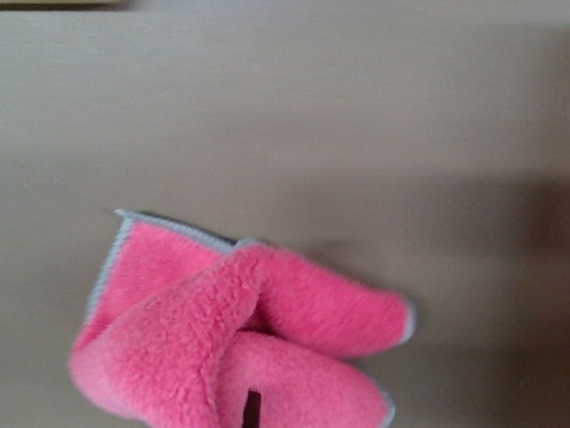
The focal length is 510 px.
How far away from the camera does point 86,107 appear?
202 mm

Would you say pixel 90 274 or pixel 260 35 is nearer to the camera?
pixel 260 35

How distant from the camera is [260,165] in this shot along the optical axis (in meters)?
0.205

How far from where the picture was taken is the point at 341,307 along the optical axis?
0.188 meters

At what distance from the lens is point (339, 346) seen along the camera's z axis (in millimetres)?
188

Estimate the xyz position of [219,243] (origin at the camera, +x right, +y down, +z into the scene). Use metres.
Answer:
(-0.027, 0.012, 0.207)

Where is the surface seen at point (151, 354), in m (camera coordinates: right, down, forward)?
(-0.033, 0.035, 0.124)

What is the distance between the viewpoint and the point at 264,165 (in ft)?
0.671

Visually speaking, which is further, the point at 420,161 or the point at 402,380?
the point at 402,380

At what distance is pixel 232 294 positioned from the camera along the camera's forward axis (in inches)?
5.81

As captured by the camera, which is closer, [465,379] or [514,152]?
[514,152]

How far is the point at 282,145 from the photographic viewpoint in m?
0.203

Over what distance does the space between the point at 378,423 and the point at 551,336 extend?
87 millimetres

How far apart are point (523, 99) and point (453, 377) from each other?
0.391 feet

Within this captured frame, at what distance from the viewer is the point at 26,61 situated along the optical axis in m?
0.200

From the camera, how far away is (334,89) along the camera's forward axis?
0.197 meters

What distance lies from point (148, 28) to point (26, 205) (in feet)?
0.297

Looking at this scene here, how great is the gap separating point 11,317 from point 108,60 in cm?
12.4

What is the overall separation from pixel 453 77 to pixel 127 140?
130 mm

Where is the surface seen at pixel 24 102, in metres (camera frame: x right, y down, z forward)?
(-0.106, -0.045, 0.203)
